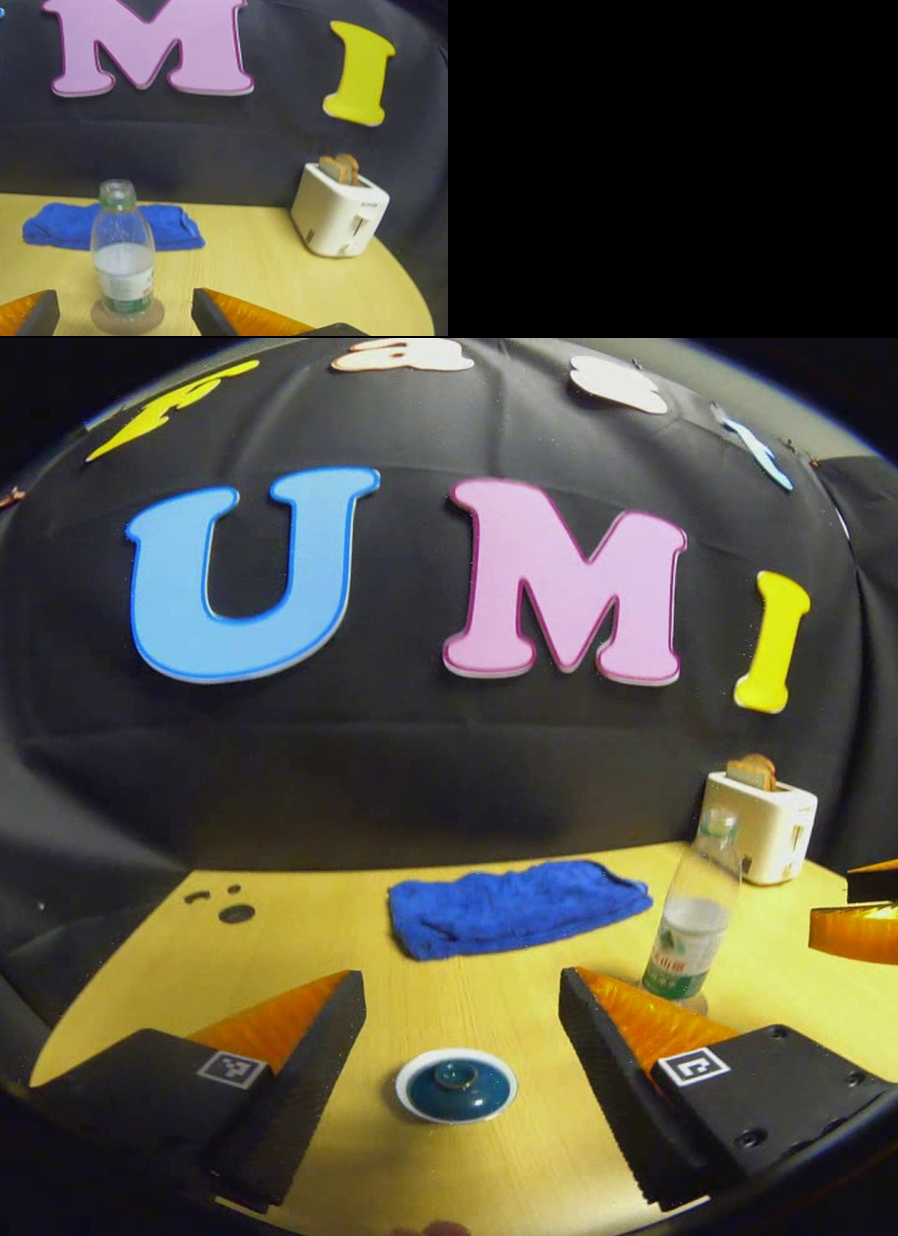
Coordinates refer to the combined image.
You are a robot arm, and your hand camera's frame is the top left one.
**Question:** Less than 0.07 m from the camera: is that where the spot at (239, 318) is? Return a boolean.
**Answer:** False

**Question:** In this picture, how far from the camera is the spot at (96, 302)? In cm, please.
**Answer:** ~31.7 cm

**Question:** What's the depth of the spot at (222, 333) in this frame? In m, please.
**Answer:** ~0.097 m

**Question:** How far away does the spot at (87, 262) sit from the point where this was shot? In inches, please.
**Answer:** ~16.1 in

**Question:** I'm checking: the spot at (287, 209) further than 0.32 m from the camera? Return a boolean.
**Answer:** True

